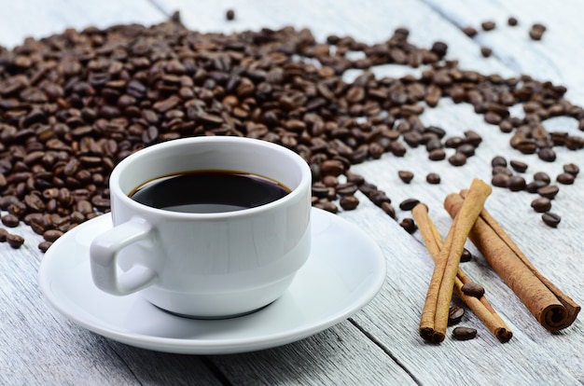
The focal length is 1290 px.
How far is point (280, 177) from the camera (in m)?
0.54
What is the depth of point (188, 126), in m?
0.73
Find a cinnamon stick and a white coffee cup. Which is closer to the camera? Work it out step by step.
Cinnamon stick: pixel (450, 265), depth ≈ 57.9 cm
White coffee cup: pixel (207, 239), depth ≈ 49.1 cm
Comparison: 49.1 < 57.9
Closer to the camera: white coffee cup
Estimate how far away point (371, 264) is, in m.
0.54
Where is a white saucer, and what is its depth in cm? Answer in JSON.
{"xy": [269, 326], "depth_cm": 51.1}
